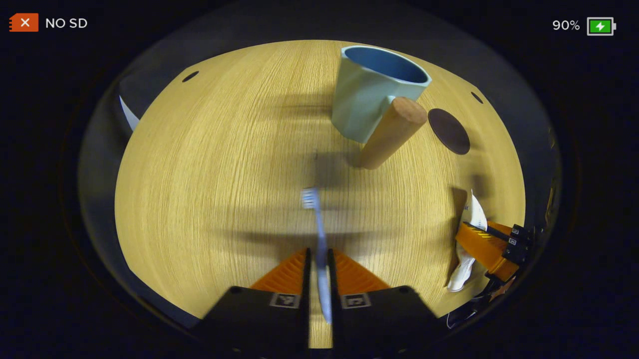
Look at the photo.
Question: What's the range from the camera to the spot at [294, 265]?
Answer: 11 cm.

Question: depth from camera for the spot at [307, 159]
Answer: 19 cm.

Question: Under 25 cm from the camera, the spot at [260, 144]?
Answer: Yes.

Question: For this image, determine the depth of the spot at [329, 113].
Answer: 20 cm.

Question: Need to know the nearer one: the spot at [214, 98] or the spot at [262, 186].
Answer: The spot at [262, 186].

